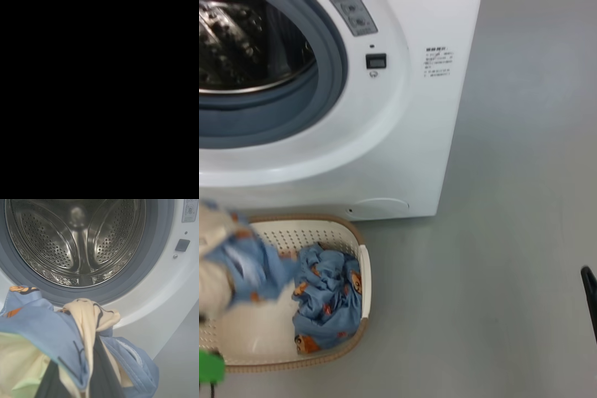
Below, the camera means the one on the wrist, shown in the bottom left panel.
The scene depth at the spot at pixel (148, 304) is 33.1 centimetres.
Measured from the camera, the spot at pixel (47, 243) is 49.5 centimetres away.
The spot at pixel (101, 215) and the spot at pixel (118, 292) differ in depth, and the closer of them is the spot at pixel (118, 292).
The estimated depth of the spot at pixel (117, 251) from the camera is 56.0 centimetres.
Seen from the camera, of the spot at pixel (142, 331) and the spot at pixel (56, 258) the further one is the spot at pixel (56, 258).
